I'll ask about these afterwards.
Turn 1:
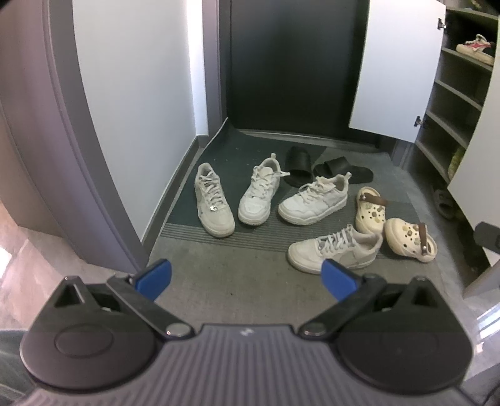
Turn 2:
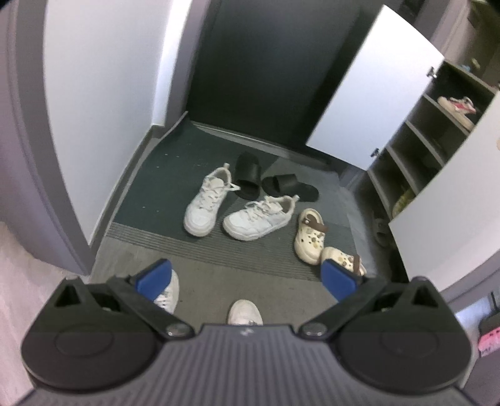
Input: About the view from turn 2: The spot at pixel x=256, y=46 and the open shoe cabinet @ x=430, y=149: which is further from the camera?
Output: the spot at pixel x=256, y=46
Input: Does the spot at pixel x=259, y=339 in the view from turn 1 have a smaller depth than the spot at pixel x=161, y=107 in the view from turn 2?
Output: yes
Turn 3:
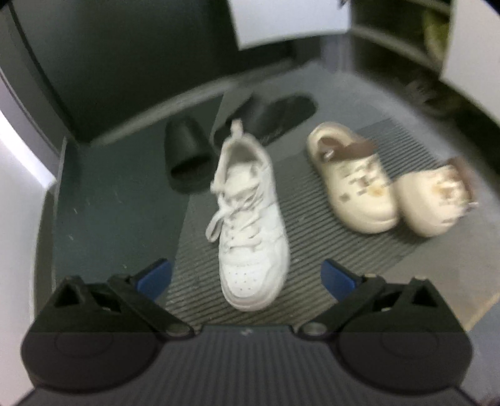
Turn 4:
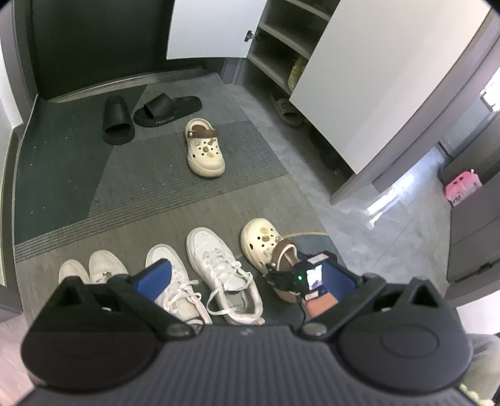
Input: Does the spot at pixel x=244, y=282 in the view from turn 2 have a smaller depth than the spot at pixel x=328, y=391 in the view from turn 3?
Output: no
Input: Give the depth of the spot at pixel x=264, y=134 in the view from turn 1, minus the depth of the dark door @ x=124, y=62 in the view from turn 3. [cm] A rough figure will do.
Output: 66 cm
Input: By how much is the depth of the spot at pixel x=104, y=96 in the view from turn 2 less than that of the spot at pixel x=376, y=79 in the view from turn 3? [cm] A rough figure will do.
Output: 23 cm
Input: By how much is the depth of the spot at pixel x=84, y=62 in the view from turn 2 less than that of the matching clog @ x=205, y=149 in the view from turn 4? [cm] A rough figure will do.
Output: 44 cm
